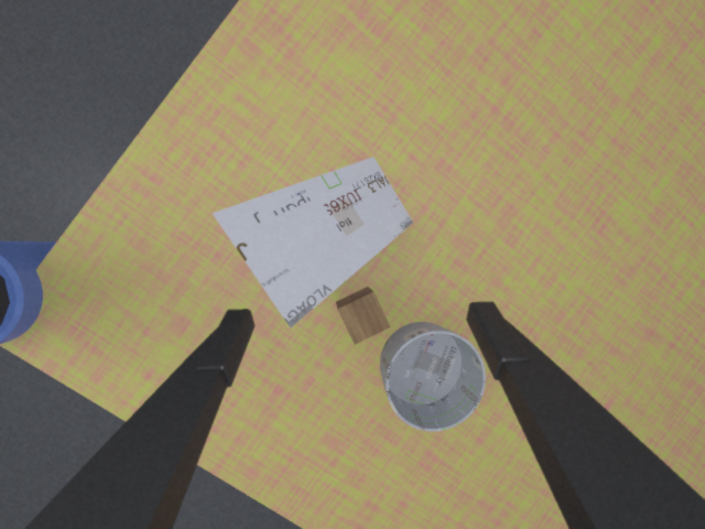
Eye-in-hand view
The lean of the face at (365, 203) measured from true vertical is 45 degrees.
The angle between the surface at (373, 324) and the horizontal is 0 degrees.
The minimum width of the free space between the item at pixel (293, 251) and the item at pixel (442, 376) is 7.7 cm.
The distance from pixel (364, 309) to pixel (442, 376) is 11.2 cm.
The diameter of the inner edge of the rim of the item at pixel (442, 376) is 8.3 cm.
